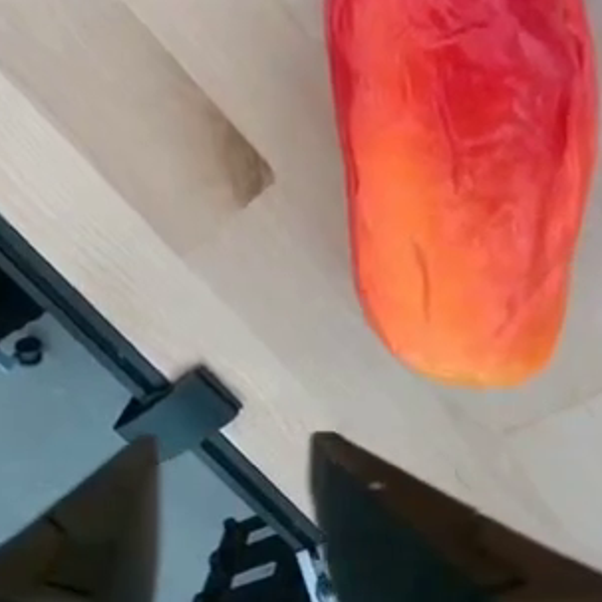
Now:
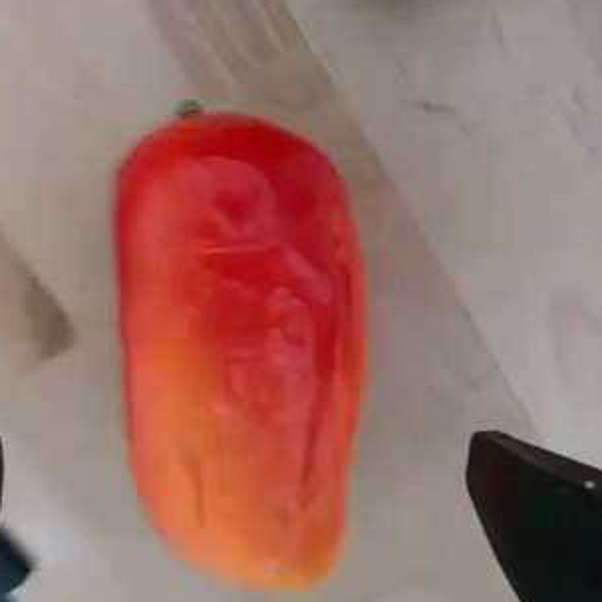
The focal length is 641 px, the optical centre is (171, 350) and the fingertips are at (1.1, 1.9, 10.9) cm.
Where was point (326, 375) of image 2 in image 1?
[558, 155]
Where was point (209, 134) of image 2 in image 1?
out of view
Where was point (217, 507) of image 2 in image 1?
[443, 300]
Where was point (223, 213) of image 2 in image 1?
[449, 0]
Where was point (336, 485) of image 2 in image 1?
[564, 270]
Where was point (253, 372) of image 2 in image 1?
[482, 158]
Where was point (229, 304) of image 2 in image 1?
[456, 92]
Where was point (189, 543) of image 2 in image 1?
[415, 338]
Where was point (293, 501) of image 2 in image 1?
[521, 287]
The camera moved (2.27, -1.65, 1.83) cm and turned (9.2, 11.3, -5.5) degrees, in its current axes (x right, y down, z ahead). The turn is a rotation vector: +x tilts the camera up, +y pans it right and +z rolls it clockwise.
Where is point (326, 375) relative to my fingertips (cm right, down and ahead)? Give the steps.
Same point in image 1: (558, 155)
Lens distortion: small
Without the rotation = (558, 155) rotated by (-9.2, -11.3, 5.5) degrees = (404, 303)
Shift in x = 404 − 326 = 78 px
Pixels from centre = 404 − 171 = 233 px
Depth = (focal length × move right − pixels from centre × move ahead) ÷ shift = (641 × 2.27 − 233 × 1.83) ÷ 78 = (1455.07 − 426.39) ÷ 78 = 1028.68 ÷ 78 = 13.2 cm
Right of the camera = (x − centre x) × depth ÷ focal length = (326 − 171) × 13.2 ÷ 641 = 3.2 cm
Down from the camera = (y − centre y) × depth ÷ focal length = (375 − 350) × 13.2 ÷ 641 = 0.5 cm
From the fingertips = (right, down, depth) − fingertips = (3.2, 0.5, 13.2) − (1.1, 1.9, 10.9) = (2.1, -1.4, 2.3) cm
Between the fingers? no
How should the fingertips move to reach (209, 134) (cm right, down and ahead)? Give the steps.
Same point in image 1: out of view, so can't triangulate
Depth by eye ≈ 12.5 cm
Right of the camera = (x − centre x) × depth ÷ focal length = (209 − 171) × 12.5 ÷ 641 = 0.7 cm
Down from the camera = (y − centre y) × depth ÷ focal length = (134 − 350) × 12.5 ÷ 641 = -4.2 cm
From the fingertips = (right, down, depth) − fingertips = (0.7, -4.2, 12.5) − (1.1, 1.9, 10.9) = (-0.4, -6.1, 1.6) cm
Between the fingers? no
